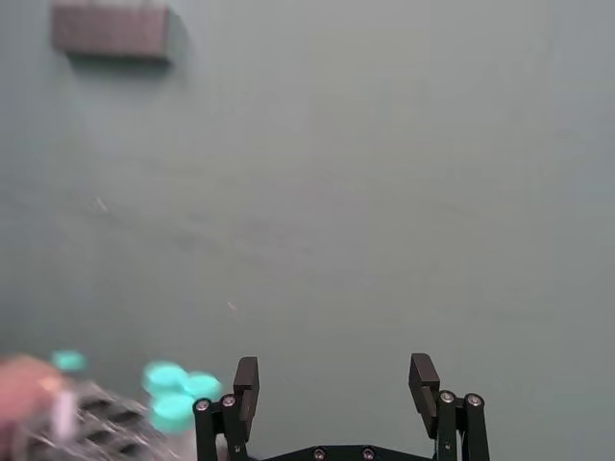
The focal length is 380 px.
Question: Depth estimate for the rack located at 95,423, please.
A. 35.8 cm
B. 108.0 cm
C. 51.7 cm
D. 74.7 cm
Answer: A

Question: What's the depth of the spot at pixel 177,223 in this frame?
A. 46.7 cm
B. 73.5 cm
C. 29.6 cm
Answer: B

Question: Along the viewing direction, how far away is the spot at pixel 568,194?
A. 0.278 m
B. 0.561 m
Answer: B

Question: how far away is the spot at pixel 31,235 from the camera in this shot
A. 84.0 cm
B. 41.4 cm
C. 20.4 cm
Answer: A

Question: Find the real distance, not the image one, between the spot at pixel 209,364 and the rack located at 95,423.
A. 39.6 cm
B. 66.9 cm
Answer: A

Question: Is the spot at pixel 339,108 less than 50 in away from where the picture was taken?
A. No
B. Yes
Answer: B

